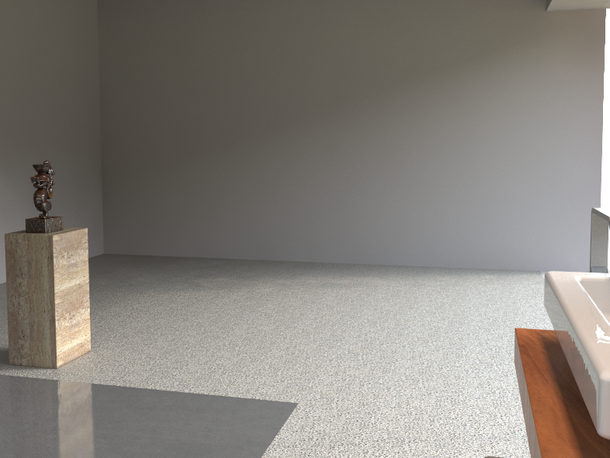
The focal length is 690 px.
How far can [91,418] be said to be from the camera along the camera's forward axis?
293cm

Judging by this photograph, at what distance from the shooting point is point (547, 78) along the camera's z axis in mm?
6111

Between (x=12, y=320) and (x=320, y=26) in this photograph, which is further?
(x=320, y=26)

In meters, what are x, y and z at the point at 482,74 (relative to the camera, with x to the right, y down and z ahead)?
(1.61, -1.41, 6.24)

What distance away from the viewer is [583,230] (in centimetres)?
620

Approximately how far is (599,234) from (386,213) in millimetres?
4870

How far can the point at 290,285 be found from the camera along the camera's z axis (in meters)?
5.70

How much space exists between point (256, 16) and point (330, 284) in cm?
280

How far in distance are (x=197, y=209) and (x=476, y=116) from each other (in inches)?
114

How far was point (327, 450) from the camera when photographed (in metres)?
2.64

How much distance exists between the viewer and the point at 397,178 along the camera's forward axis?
6.53m

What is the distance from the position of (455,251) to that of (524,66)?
1785 mm

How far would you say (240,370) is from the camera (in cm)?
355

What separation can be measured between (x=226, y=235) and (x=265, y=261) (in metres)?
0.50

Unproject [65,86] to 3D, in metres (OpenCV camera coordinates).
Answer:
(-2.32, -1.38, 6.57)

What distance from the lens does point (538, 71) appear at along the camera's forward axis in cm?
612

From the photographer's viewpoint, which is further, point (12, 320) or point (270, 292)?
point (270, 292)

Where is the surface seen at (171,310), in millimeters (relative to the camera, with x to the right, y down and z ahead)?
(-936, 569, 4847)

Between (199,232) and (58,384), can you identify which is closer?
(58,384)

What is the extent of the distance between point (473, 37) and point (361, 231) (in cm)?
207

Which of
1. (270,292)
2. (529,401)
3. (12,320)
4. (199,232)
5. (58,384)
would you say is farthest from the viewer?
(199,232)

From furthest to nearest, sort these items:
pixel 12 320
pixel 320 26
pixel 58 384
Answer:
pixel 320 26 > pixel 12 320 > pixel 58 384

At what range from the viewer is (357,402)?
3.12 m
